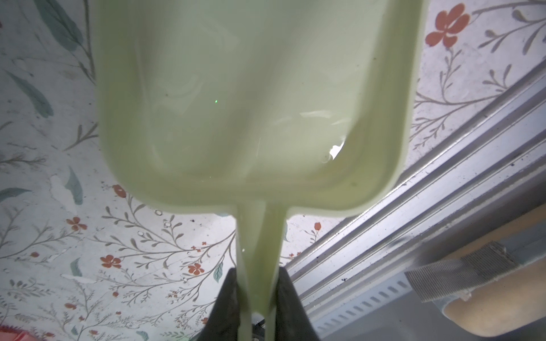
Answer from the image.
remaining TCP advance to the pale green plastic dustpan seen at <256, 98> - 0.05 meters
